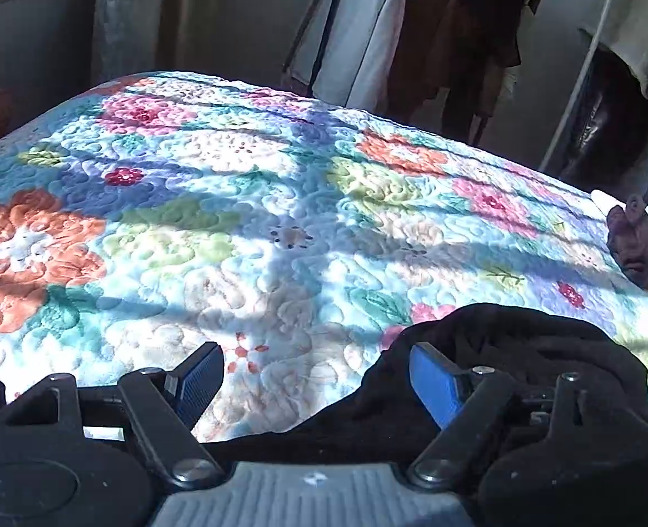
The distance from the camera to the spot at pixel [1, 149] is 399 mm.
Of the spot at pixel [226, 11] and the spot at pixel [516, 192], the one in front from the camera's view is the spot at pixel [516, 192].
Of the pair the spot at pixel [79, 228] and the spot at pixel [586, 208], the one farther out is the spot at pixel [586, 208].
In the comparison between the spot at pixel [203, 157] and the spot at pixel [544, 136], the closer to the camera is the spot at pixel [203, 157].
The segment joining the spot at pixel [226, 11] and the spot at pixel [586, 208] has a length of 1179 mm.
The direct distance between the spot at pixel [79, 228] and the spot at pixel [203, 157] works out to 217 mm.
